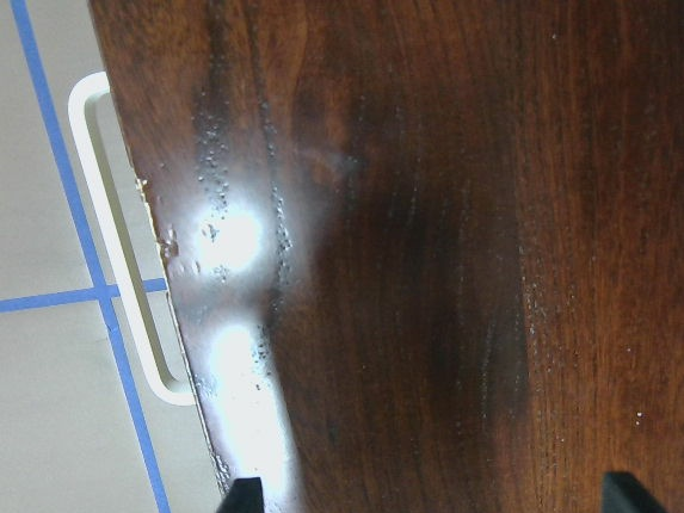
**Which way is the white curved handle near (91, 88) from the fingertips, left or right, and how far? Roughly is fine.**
In the left-right direction, the white curved handle near (91, 88) is displaced from the claw by 15 cm left.

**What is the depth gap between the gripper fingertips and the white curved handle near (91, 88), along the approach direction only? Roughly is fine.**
Only counting the approach direction, the white curved handle near (91, 88) is forward of the fingertip plane by 11 cm.

